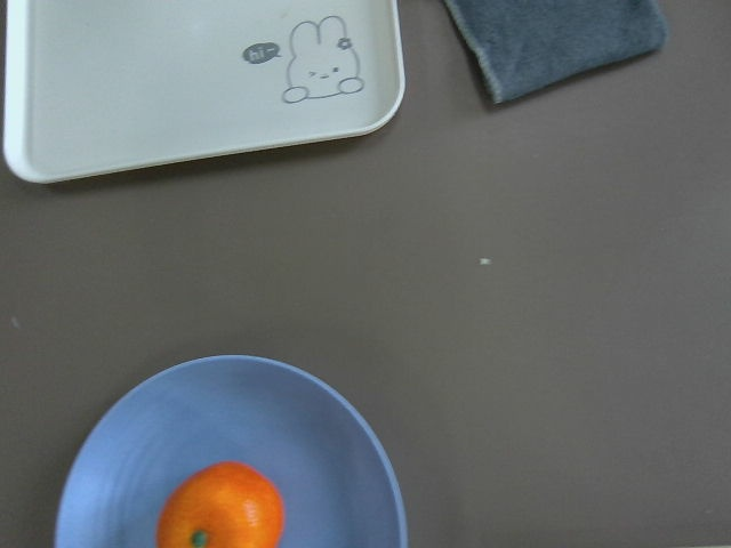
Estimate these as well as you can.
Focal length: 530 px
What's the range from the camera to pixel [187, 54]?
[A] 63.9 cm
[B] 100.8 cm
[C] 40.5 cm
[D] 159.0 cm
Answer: [C] 40.5 cm
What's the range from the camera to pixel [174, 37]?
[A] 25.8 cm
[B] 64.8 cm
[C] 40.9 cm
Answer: [C] 40.9 cm
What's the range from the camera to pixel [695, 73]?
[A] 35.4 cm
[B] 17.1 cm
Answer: [A] 35.4 cm
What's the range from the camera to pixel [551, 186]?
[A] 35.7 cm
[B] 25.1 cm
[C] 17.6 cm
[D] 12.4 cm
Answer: [A] 35.7 cm
